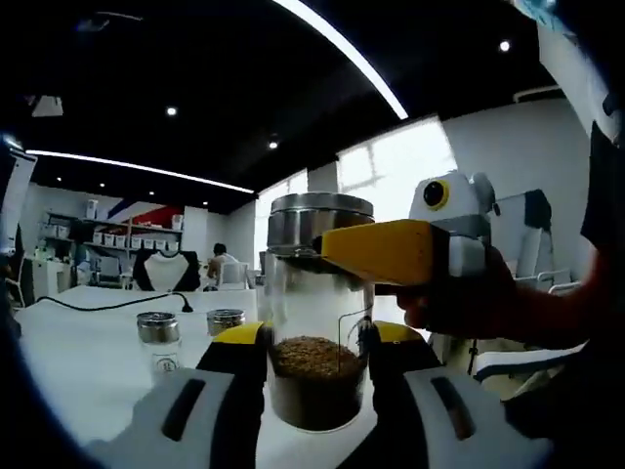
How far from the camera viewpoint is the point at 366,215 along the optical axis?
0.097 meters

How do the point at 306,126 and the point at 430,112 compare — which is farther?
the point at 306,126

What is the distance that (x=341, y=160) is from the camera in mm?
3124

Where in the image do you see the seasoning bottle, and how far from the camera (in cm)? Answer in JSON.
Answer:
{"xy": [317, 318], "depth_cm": 8.4}

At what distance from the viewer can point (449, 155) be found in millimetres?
1990

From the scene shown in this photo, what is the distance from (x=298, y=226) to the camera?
0.285 feet

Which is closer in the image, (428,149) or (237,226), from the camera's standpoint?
(428,149)

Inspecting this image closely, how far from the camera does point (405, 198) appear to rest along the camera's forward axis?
2.369 m

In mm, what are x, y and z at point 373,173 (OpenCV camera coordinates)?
(754, -840, 2714)

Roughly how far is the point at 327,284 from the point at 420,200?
0.431 ft

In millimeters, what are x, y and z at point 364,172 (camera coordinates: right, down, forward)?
(650, -879, 2813)

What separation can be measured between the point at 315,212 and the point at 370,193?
109.30 inches

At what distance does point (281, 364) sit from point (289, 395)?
0.019m

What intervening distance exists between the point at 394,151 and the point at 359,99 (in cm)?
85.5

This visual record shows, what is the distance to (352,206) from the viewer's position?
9.1 cm

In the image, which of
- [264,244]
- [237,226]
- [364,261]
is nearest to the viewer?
[364,261]

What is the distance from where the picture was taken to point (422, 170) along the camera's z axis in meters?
2.243

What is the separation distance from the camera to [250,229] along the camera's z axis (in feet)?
15.056

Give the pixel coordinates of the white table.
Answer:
(78, 362)
